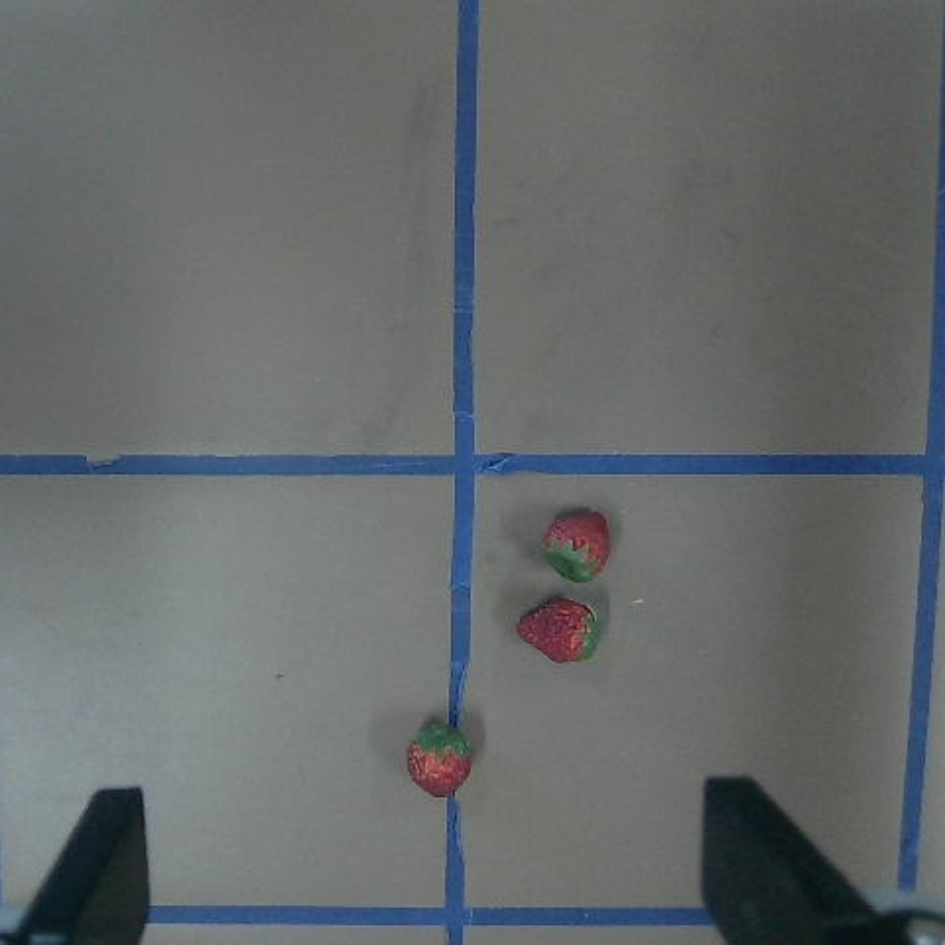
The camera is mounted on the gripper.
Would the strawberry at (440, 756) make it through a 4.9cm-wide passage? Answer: Yes.
